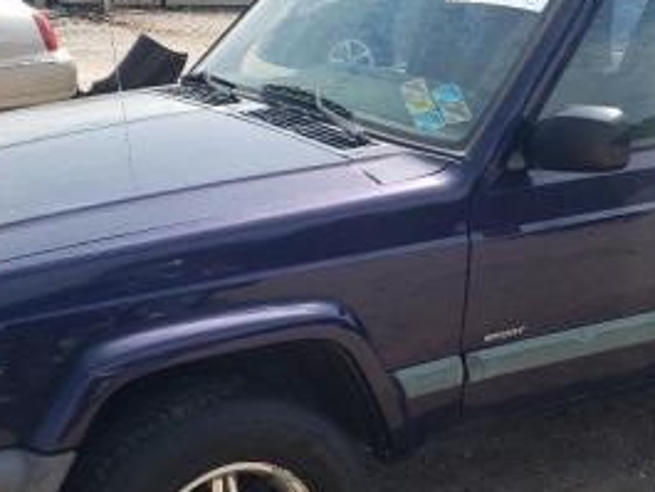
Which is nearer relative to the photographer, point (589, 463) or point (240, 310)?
point (240, 310)

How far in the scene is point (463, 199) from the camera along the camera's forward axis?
11.1 ft

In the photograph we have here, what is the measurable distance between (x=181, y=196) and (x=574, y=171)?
1.06 meters

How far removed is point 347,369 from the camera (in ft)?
11.0

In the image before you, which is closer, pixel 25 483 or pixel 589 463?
pixel 25 483

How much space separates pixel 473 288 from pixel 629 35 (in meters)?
0.94

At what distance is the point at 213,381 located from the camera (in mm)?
3186

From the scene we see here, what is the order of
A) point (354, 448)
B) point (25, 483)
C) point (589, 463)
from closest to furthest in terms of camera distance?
point (25, 483), point (354, 448), point (589, 463)

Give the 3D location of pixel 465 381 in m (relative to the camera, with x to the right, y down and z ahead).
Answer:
(0.39, 0.38, 3.52)

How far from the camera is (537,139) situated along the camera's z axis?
341 cm

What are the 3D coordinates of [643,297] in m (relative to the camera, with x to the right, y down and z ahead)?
(0.97, 0.16, 3.82)

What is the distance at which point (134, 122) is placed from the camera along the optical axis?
3.95 m

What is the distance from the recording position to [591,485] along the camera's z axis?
175 inches

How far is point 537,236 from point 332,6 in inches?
47.8

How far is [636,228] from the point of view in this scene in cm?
373

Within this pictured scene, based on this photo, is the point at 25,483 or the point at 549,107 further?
the point at 549,107

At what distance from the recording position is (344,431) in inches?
137

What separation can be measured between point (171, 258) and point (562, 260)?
1.20 metres

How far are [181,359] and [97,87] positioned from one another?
431 cm

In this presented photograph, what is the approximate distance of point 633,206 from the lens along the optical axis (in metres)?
3.72

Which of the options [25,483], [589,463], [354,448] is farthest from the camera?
[589,463]

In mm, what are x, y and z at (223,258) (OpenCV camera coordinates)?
(-247, 31, 3064)

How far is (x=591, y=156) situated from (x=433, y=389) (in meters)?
0.76
